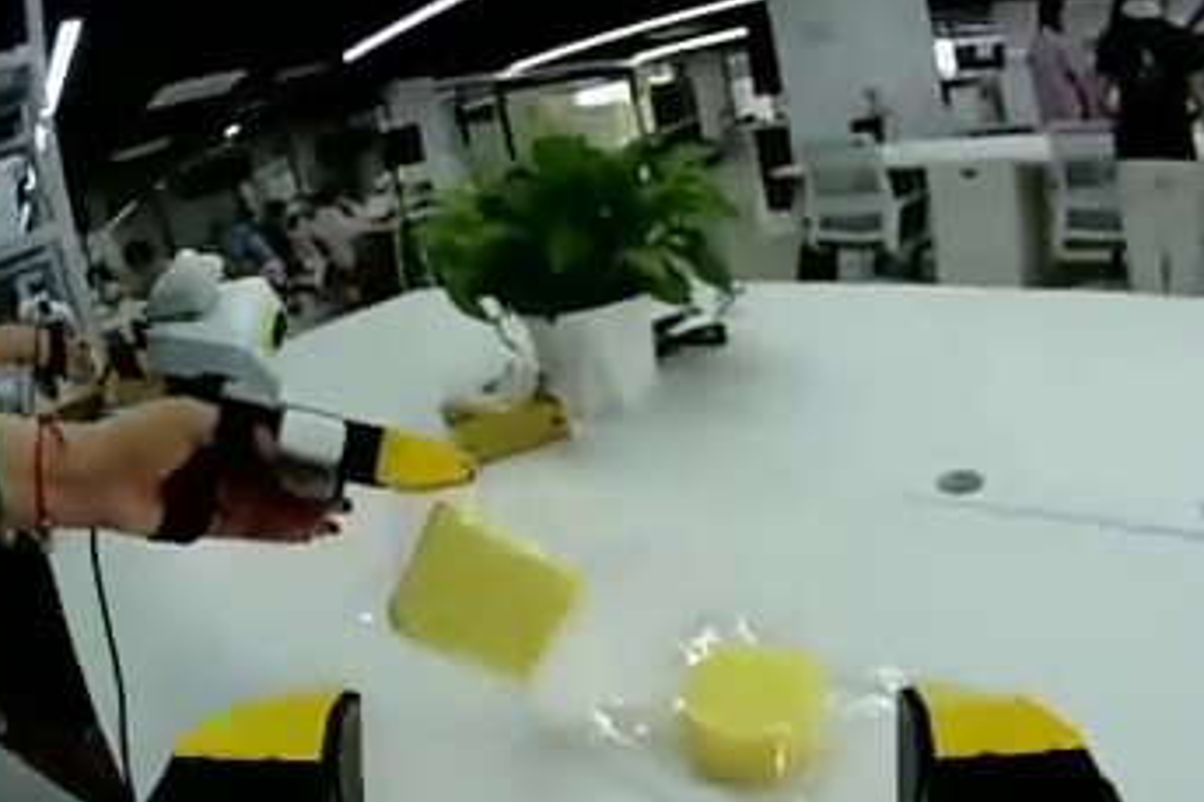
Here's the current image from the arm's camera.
Q1. Is a gripper opening of 40mm wide enough to fit around the large pale yellow silicone block at (477, 597)? Yes or no?
A1. No.

Q2. Seen from the wrist camera, is moving the large pale yellow silicone block at (477, 597) toward the small round yellow block at (750, 716) a move to the right or to the left?
A2. right

Q3. Camera-relative depth: does the small round yellow block at (750, 716) move closer or farther to get to the potted plant?
A3. farther

